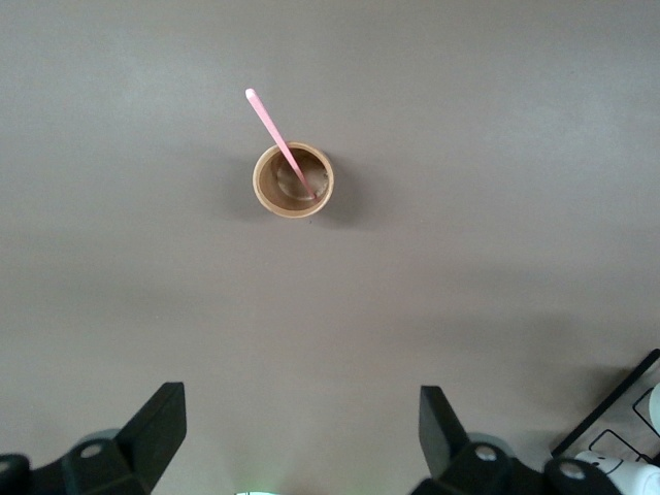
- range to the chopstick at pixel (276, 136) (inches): 14.9
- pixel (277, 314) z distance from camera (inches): 22.9
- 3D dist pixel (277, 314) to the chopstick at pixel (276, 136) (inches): 11.4
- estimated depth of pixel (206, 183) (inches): 21.4
